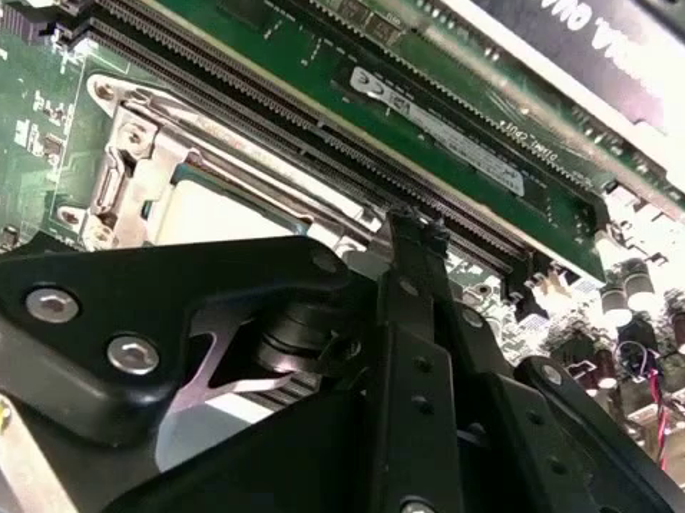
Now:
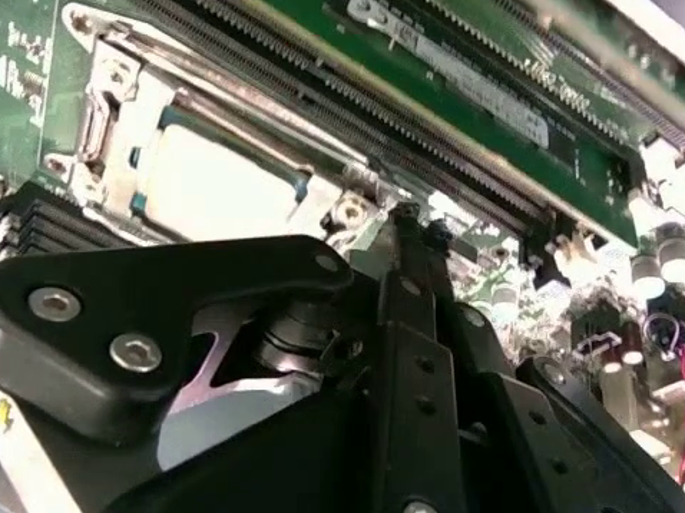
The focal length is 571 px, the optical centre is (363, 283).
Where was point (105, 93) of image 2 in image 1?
[122, 152]
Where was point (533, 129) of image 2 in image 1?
[511, 181]
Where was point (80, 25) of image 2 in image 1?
[103, 93]
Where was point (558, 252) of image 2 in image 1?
[536, 288]
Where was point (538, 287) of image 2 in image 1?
[519, 319]
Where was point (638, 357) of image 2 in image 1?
[612, 383]
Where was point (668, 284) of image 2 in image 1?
[635, 313]
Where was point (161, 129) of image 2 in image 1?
[173, 184]
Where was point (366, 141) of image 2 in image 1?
[361, 192]
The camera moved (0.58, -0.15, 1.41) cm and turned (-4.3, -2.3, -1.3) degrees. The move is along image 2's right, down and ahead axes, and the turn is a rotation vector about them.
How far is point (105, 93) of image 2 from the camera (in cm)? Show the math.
Same point in image 1: (122, 152)
Lens distortion: small
Corrected for the turn = (122, 152) rotated by (4.3, 2.3, 1.3) degrees = (147, 103)
Parallax in x = 147 - 105 = 42 px
Pixels from centre = 147 - 363 = -216 px
Depth = (focal length · move right - pixels from centre · move ahead) / parallax = (571 · 0.58 - (-216) · 1.41) / 42 = (331.18 - (-304.56)) / 42 = 635.74 / 42 = 15.1 cm
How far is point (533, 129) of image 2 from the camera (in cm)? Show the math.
Same point in image 1: (511, 181)
Lens distortion: small
Corrected for the turn = (511, 181) rotated by (4.3, 2.3, 1.3) degrees = (541, 138)
Parallax in y = 138 - 129 = 9 px, too small to triangulate
Depth ≈ 11.4 cm
